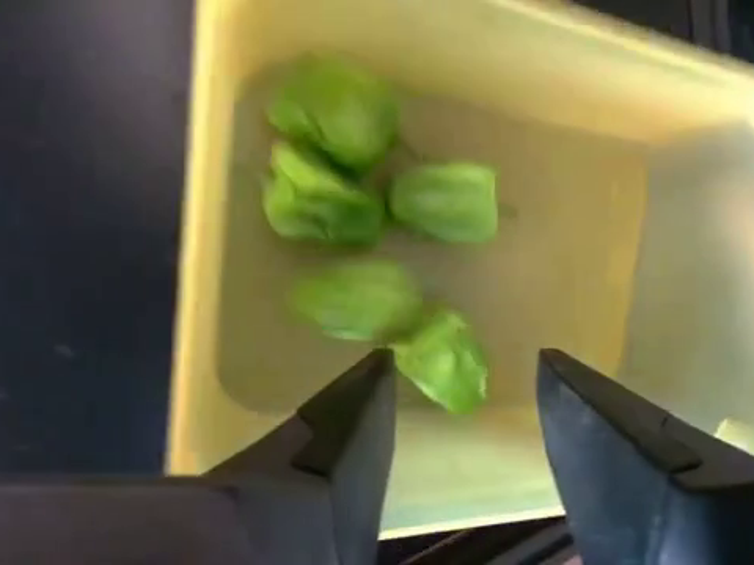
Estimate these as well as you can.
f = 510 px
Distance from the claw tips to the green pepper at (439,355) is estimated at 0.039 m.
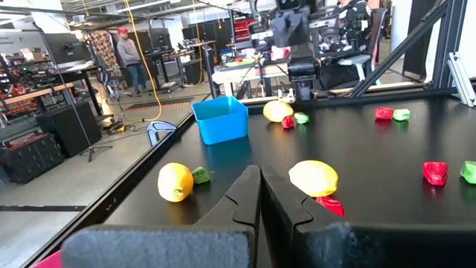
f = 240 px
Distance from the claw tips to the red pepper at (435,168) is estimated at 0.328 m.
